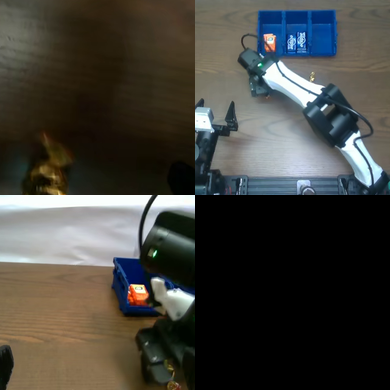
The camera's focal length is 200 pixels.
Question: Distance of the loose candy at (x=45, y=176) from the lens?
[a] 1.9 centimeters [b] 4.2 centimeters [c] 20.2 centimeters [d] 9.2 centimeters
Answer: [d] 9.2 centimeters

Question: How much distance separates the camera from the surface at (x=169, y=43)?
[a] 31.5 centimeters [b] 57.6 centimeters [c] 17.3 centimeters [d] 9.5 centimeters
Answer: [d] 9.5 centimeters

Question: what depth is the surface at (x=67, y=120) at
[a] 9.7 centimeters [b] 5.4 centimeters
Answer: [a] 9.7 centimeters

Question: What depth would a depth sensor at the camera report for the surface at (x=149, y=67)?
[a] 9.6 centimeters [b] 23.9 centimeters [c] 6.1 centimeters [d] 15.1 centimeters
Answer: [a] 9.6 centimeters

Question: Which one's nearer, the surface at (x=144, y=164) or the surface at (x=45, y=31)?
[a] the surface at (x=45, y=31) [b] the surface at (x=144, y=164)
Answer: [a] the surface at (x=45, y=31)

